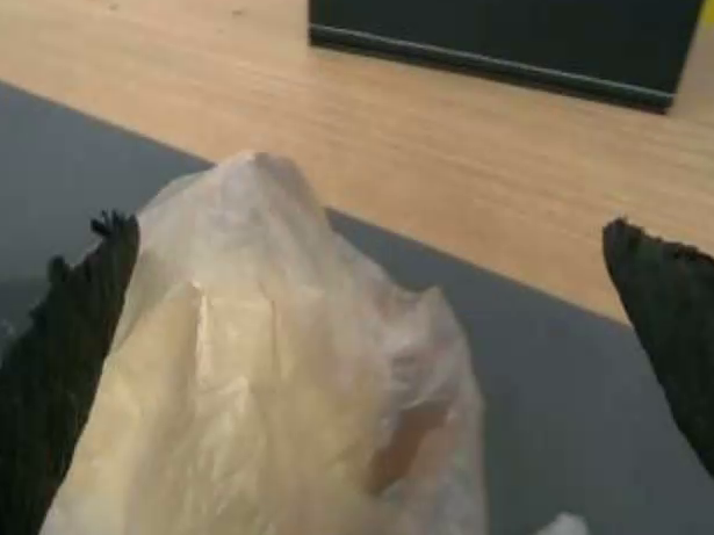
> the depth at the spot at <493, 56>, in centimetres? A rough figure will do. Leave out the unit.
31
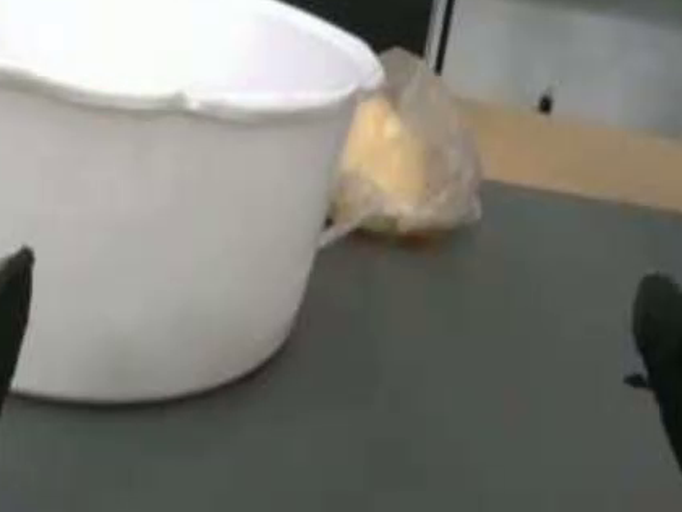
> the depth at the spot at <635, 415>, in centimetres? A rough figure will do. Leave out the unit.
36
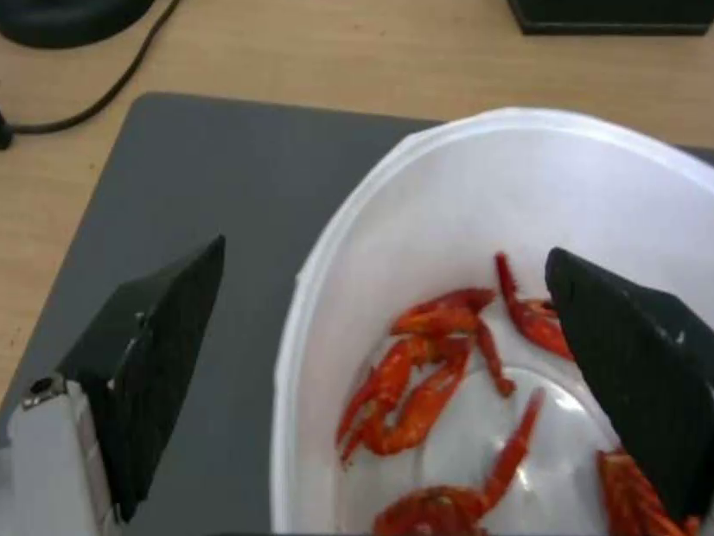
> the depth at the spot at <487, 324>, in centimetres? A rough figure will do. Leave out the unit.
24
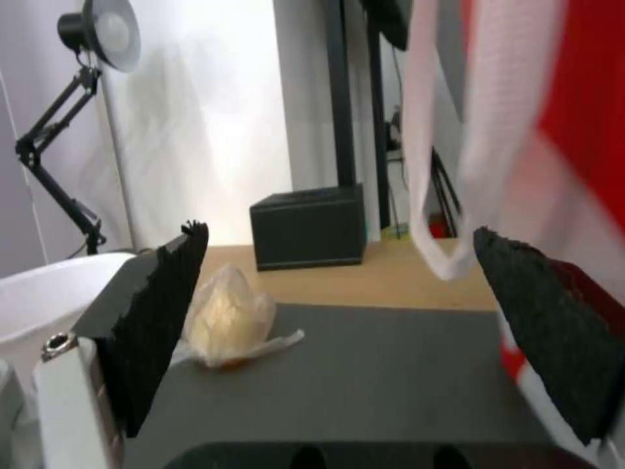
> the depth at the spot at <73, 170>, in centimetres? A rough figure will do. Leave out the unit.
95
